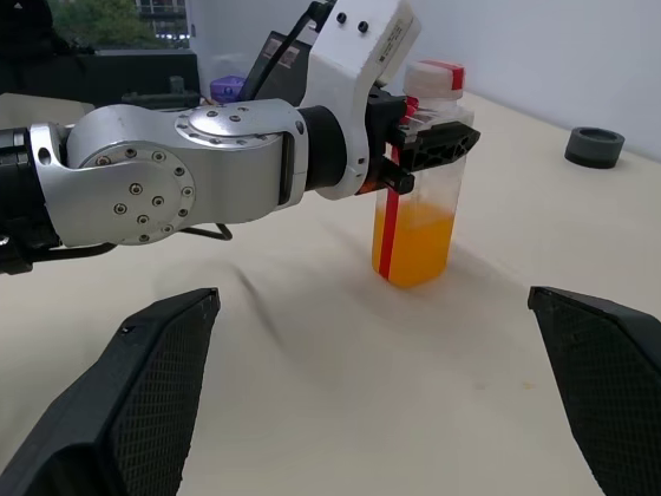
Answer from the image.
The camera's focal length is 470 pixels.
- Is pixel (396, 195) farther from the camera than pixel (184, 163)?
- yes
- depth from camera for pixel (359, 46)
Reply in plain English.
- The depth of pixel (359, 46) is 24.8 centimeters.
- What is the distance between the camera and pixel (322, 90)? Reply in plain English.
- The z-distance from the camera to pixel (322, 90) is 26.9 centimeters.
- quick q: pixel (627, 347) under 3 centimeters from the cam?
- no
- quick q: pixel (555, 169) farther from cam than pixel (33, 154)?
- yes
